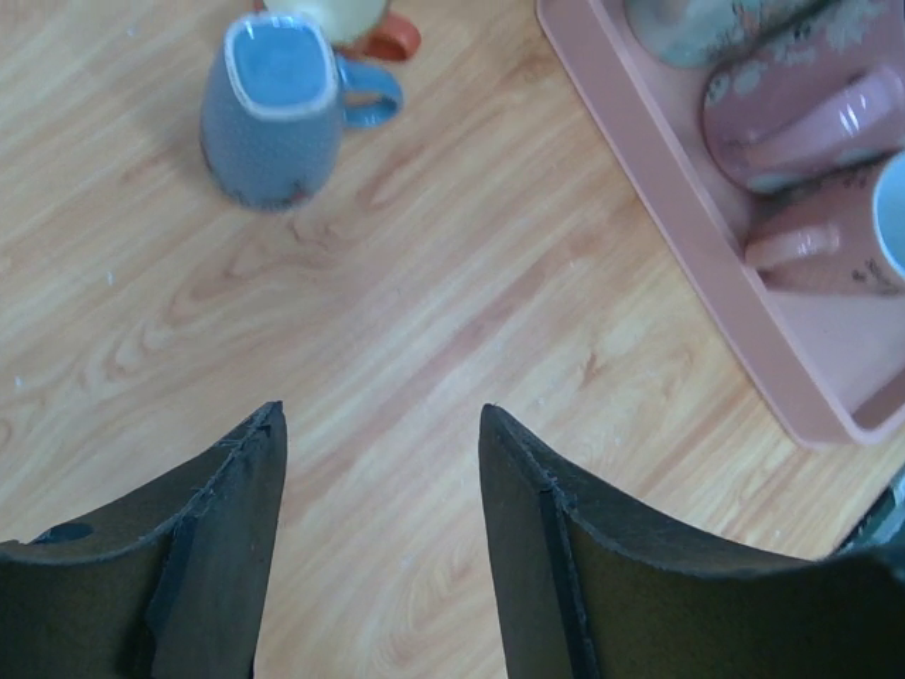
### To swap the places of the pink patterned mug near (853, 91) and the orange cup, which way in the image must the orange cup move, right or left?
Right.

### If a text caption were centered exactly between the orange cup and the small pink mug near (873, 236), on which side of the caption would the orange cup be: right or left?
Left.

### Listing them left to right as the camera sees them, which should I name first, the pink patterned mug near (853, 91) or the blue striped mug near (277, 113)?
The blue striped mug.

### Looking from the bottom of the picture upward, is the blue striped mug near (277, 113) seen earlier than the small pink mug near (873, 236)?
No.

